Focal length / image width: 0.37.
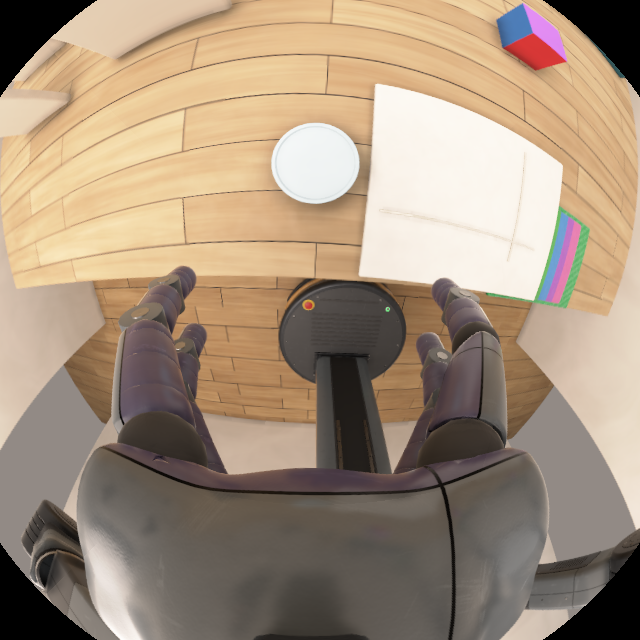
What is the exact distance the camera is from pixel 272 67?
0.651ft

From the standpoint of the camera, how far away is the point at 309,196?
0.916 ft

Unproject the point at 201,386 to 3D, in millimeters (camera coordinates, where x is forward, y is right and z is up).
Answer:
(1568, -892, -500)

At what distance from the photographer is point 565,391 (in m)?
0.849

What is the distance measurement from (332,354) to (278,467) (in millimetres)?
999

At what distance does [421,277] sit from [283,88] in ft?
1.234

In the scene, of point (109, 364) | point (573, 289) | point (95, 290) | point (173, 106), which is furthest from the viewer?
point (109, 364)

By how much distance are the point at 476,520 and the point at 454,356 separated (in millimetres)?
62

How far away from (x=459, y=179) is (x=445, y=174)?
0.087 ft

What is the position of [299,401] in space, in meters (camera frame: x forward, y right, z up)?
(1.628, -0.148, -0.590)

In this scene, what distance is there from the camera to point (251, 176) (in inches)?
11.56

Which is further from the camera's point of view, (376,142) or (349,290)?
(349,290)

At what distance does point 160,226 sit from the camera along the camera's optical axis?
1.052 ft

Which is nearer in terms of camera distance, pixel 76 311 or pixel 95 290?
pixel 76 311

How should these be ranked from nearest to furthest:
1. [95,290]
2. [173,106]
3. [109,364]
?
1. [173,106]
2. [95,290]
3. [109,364]

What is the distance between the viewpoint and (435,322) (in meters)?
1.303

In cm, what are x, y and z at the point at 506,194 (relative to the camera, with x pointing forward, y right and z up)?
(27.5, 32.3, 21.8)

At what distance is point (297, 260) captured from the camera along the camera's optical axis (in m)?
0.363

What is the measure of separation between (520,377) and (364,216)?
2.372m

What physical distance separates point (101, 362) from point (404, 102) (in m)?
2.606

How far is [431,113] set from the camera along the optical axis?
0.227m

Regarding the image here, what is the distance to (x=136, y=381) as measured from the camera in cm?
4.5
